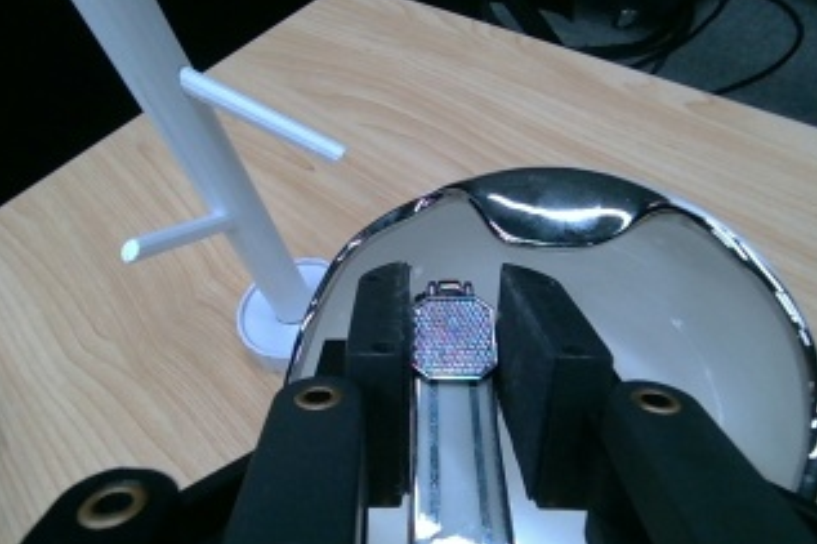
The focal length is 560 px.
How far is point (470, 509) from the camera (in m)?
0.076
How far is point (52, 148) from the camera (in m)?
0.645
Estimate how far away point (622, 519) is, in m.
0.069
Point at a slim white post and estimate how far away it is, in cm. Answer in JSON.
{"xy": [184, 130], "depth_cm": 17.9}
